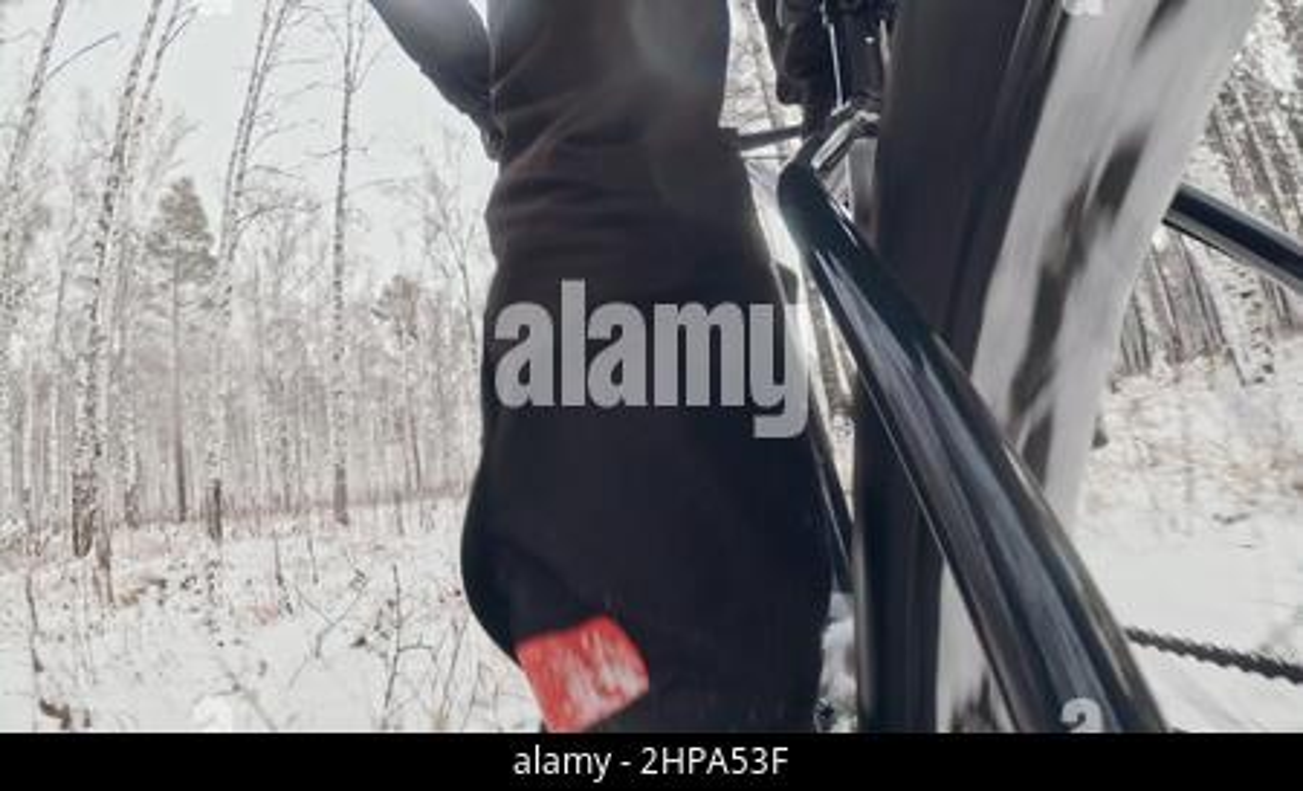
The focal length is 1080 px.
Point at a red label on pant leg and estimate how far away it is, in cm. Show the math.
Pixel: (583, 673)
Edges: (531, 682), (644, 664)
Size in the image = sqrt((644 - 531)^2 + (682 - 664)^2) = 114 px
Actual size: about 5.3 cm
Distance from the camera = focal length * actual size / size in the image = 1080 * 5.3 / 114 = 50.2 cm
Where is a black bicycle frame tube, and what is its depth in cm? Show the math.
Pixel: (971, 479)
Edges: (797, 160), (1104, 728)
Size in the image = sqrt((1104 - 797)^2 + (728 - 160)^2) = 646 px
Actual size: about 20.6 cm
Distance from the camera = focal length * actual size / size in the image = 1080 * 20.6 / 646 = 34.4 cm
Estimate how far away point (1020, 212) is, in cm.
44.5
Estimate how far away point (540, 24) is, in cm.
55.1
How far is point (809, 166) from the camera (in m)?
0.483
